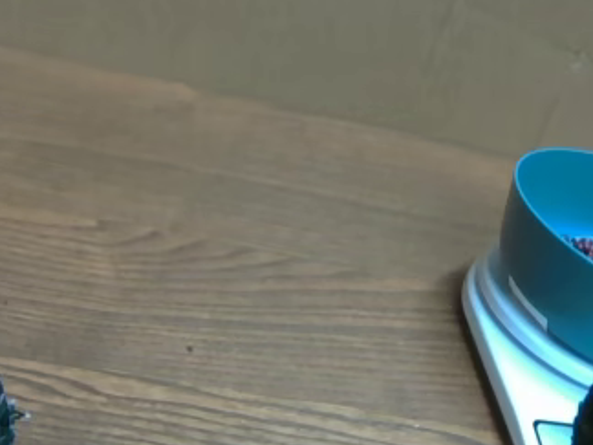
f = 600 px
Q: Depth of pixel [227, 39] minus depth of pixel [282, 407]? Round it. Say it as you would aloud.
A: twenty-seven centimetres
Q: Farther one, pixel [178, 81] or pixel [15, 422]?
A: pixel [178, 81]
Q: Looking at this photo, what's the depth of pixel [211, 246]? Round it. Say it as you would aloud.
A: forty centimetres
Q: Depth of pixel [478, 65] from the viewer? Round it. Say it as you would aloud.
A: fifty-nine centimetres
Q: How far does pixel [412, 130] lie from the point of view of this shot? Round it. Say it as you would aloud.
A: sixty-three centimetres
Q: What's the length of the vector from pixel [15, 422] to pixel [178, 81]? Round it. Say it as you would aloud.
A: forty-one centimetres
